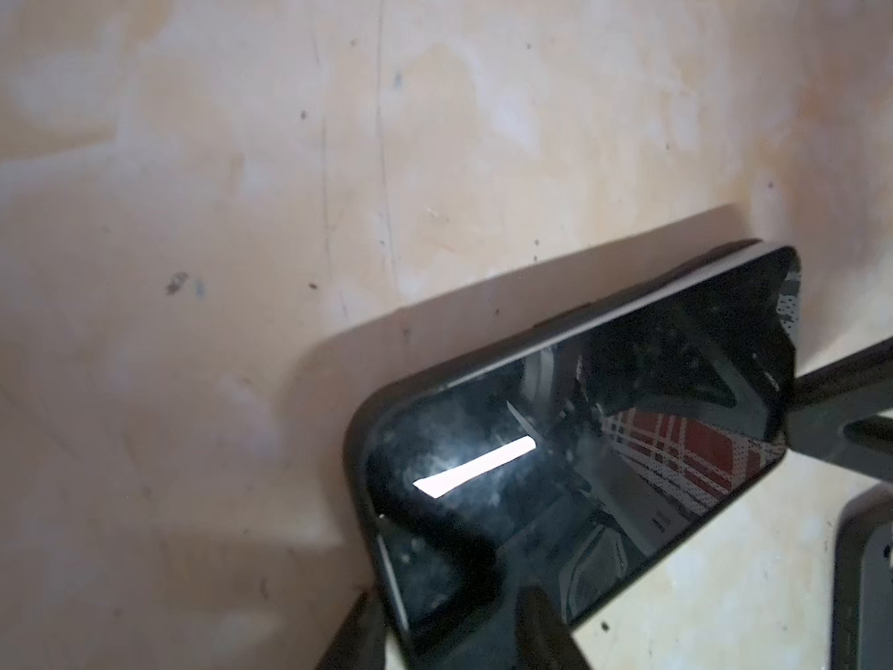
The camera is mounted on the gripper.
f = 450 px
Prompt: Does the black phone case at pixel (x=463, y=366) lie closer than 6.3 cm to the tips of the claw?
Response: Yes.

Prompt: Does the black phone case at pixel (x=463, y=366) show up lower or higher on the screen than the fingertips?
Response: Higher.

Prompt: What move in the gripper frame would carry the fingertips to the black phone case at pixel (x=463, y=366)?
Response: 0.4 cm to the right, 4.4 cm up, 2.3 cm forward.

